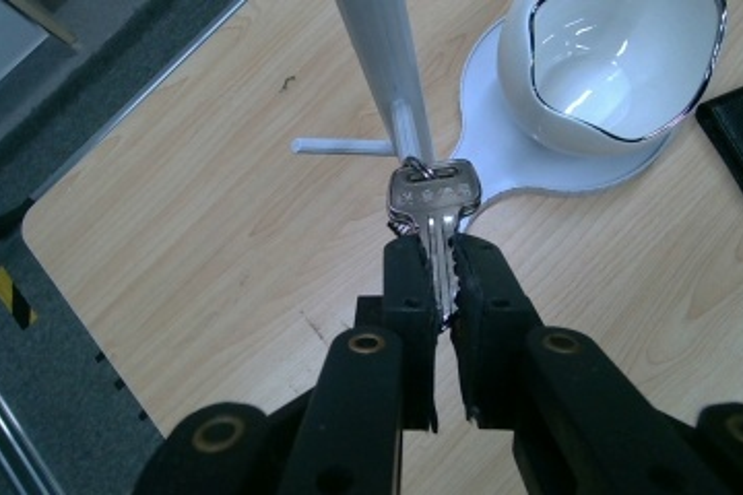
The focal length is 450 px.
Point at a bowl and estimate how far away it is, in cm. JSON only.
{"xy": [605, 67], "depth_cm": 34.4}
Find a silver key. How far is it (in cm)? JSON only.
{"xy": [436, 194], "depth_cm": 12.9}
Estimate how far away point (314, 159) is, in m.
0.38
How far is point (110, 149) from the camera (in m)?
0.42
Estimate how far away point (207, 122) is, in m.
0.41
